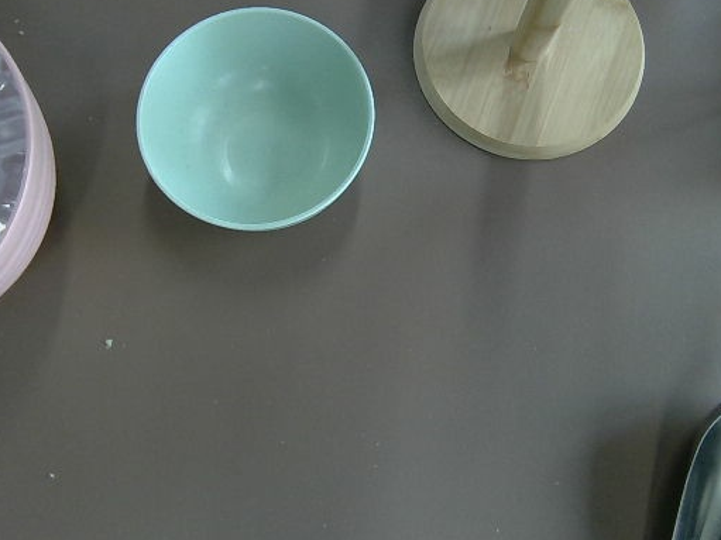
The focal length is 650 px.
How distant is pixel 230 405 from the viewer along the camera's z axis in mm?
392

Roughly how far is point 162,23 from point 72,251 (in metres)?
0.165

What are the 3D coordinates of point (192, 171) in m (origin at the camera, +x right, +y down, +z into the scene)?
(-0.101, -0.060, 0.391)

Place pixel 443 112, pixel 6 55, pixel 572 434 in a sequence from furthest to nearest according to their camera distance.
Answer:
pixel 443 112 → pixel 572 434 → pixel 6 55

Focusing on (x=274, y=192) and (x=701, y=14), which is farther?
(x=701, y=14)

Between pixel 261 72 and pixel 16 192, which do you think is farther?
pixel 261 72

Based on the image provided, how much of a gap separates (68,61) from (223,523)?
0.313 meters

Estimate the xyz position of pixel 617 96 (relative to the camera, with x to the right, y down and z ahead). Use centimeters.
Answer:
(16.4, -11.1, 41.4)

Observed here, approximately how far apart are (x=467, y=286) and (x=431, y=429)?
0.089 metres

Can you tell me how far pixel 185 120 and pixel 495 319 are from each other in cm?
22.5

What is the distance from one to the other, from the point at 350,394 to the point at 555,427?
0.122 metres

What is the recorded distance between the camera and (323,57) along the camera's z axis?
0.382m

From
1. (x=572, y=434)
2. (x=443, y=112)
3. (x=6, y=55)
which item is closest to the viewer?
(x=6, y=55)

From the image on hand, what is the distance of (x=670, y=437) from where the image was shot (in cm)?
38.8

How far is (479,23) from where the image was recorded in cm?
42.2

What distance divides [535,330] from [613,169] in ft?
0.383

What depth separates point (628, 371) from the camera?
0.395 metres

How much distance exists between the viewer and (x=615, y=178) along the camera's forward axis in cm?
41.6

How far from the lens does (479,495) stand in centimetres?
38.2

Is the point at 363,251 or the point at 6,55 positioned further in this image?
the point at 363,251

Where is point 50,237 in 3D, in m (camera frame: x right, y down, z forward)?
(-0.196, -0.021, 0.410)

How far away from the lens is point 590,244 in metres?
0.408

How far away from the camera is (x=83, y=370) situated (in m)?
0.396
